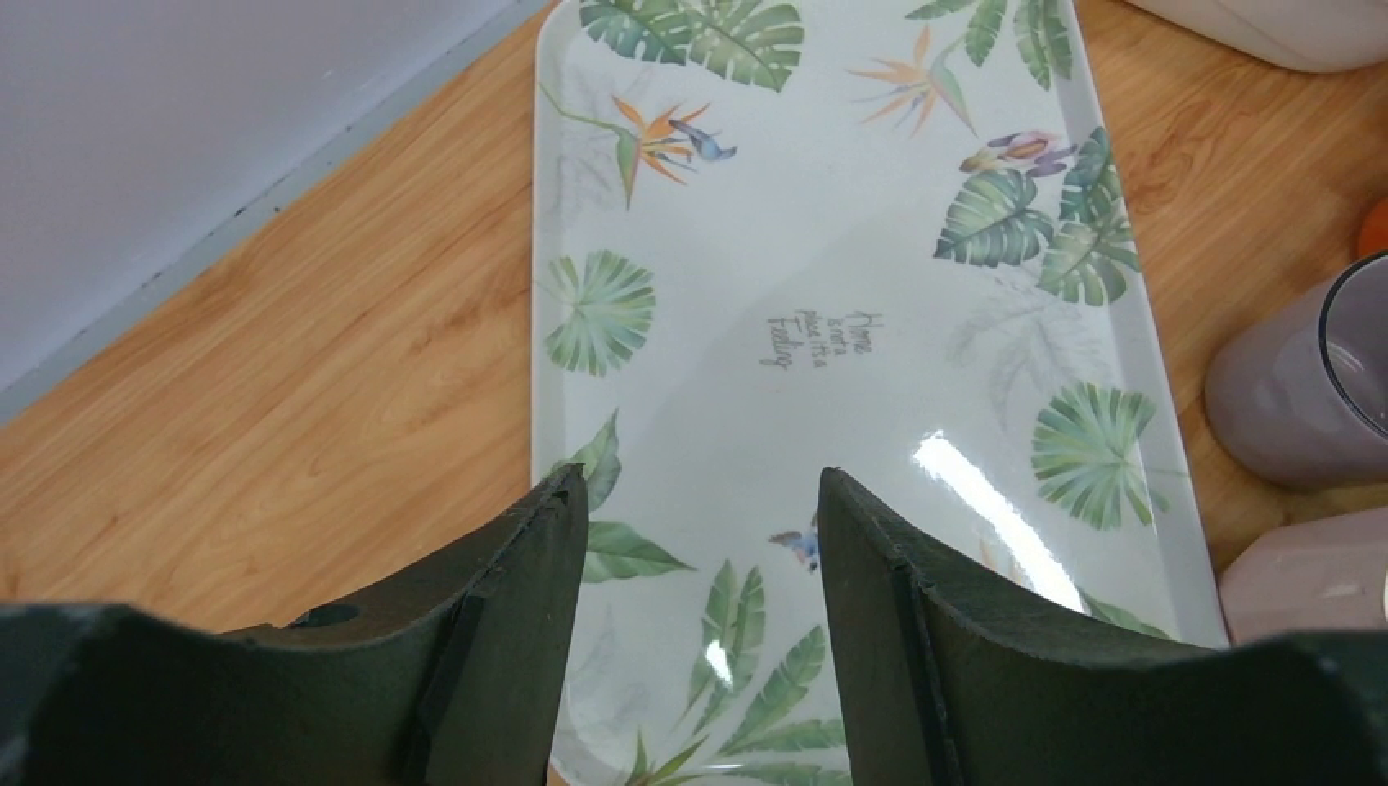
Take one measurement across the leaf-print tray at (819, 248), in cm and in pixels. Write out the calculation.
True span: about 31.4 cm
Edges: (532, 393), (1171, 393)
Apparent span = 1171 - 532 = 639 px
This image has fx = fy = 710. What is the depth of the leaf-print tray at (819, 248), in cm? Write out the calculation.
Distance from the camera = focal length * true span / apparent span = 710 * 31.4 / 639 = 34.9 cm
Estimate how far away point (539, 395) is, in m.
0.36
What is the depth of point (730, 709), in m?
0.33
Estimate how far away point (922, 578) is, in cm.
9.0
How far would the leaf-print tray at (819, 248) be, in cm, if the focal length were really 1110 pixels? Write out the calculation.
Distance from the camera = focal length * true span / apparent span = 1110 * 31.4 / 639 = 54.5 cm
